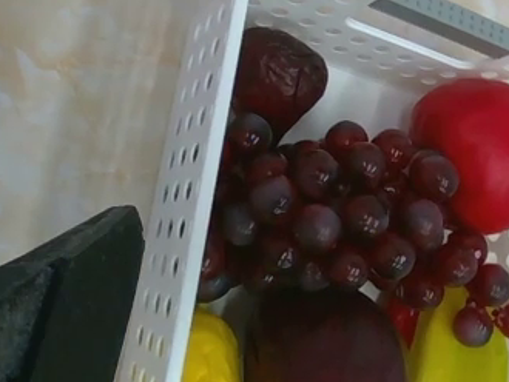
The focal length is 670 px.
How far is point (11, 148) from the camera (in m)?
0.275
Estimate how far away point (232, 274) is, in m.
0.281
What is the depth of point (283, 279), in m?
0.285
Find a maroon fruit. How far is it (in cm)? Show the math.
Position in the image: (281, 73)
Opposite edges: (249, 111), (299, 41)
Size in pixels = √((299 - 249)² + (111 - 41)²) = 86 px
True size ≈ 3.9 cm
Distance from the camera = focal length · true size / size in pixels = 670 · 3.9 / 86 = 30.4 cm
